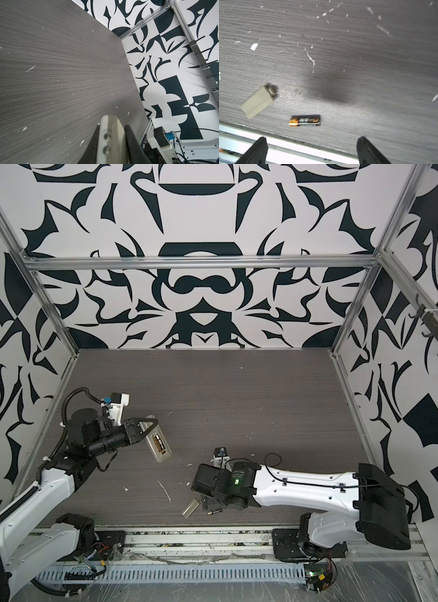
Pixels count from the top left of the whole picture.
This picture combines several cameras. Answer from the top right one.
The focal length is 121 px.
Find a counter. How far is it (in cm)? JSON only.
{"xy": [391, 48], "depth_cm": 14.1}
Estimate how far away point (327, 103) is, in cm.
16.2
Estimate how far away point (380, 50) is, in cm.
14.3
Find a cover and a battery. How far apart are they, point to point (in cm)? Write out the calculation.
Cover: pixel (258, 101), depth ≈ 16.8 cm
Battery: pixel (304, 120), depth ≈ 16.4 cm
Offset in the image plane ≈ 6.9 cm
Depth offset = 16.8 - 16.4 = 0.4 cm
Total distance = √(offset in the image plane² + depth offset²) = √(6.9² + 0.4²) = 6.9 cm
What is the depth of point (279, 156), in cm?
18.6
